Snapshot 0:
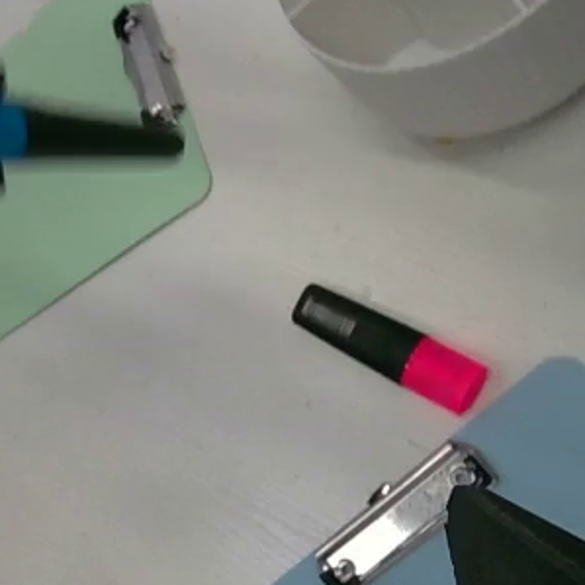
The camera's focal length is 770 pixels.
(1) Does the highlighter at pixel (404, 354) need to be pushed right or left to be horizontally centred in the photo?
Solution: left
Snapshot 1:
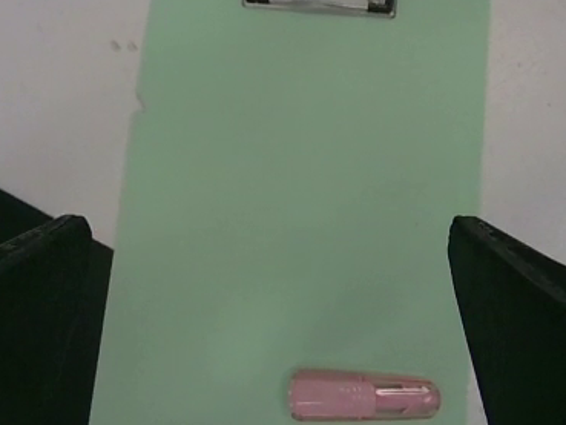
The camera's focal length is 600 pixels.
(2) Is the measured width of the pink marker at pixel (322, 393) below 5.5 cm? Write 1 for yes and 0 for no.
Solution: 1
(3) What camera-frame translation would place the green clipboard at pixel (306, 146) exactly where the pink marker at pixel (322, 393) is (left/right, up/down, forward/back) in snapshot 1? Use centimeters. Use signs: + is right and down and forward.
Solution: 0.9, 14.0, -4.0
